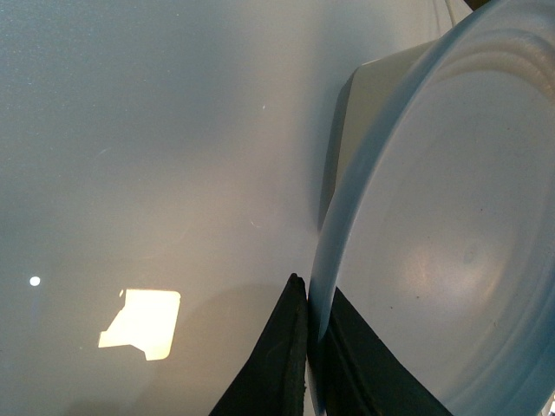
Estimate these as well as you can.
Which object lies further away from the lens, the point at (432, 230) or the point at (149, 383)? point at (149, 383)
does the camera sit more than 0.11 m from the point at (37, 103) yes
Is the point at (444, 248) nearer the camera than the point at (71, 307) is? yes
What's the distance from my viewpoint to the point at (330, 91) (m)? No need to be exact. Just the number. 0.42
